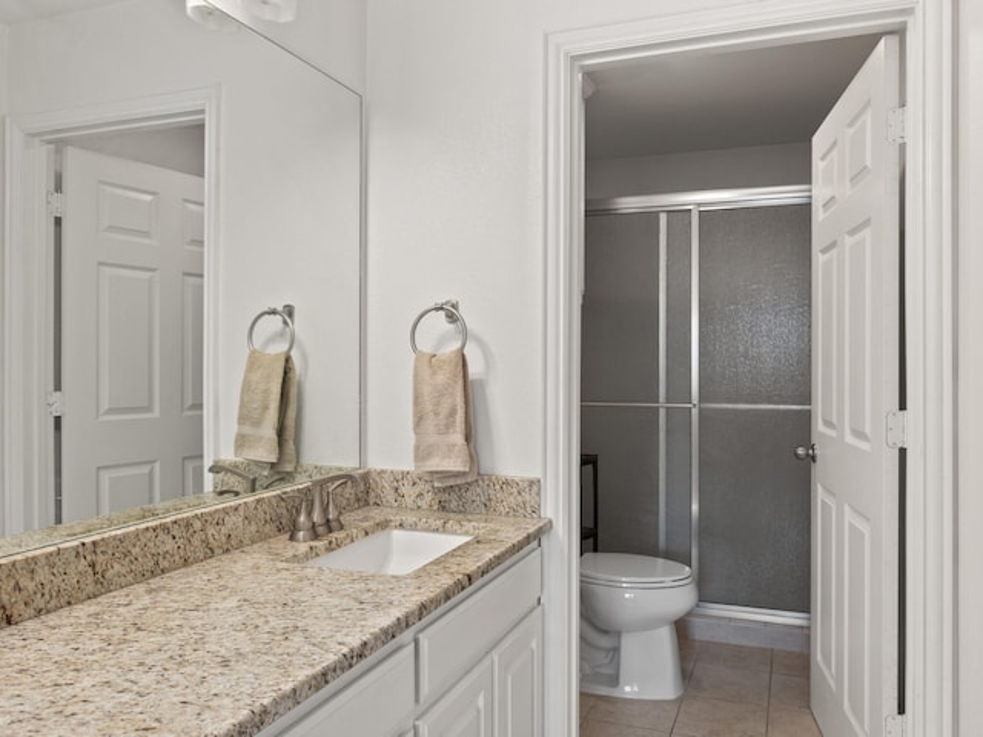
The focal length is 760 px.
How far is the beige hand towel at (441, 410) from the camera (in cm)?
196.2
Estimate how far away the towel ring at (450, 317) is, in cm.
202.7
